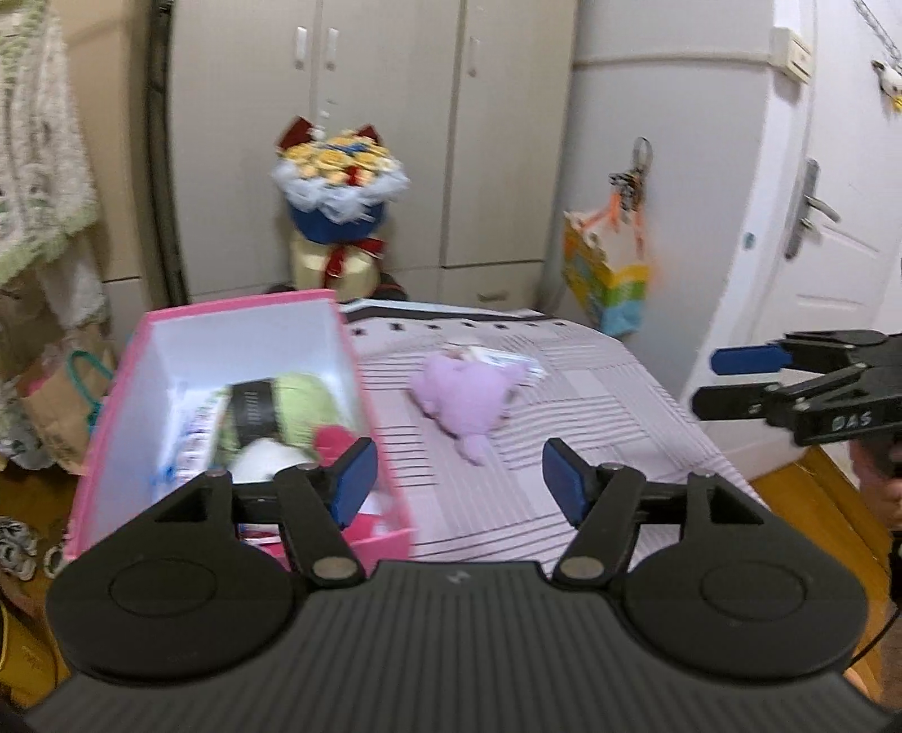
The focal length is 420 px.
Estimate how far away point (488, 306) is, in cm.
132.3
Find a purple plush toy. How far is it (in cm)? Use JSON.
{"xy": [465, 395], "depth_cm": 39.9}
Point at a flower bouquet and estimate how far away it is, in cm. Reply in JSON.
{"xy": [336, 184], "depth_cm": 70.1}
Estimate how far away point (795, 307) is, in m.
0.753
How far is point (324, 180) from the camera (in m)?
0.692
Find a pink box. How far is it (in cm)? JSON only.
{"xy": [186, 352], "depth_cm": 38.2}
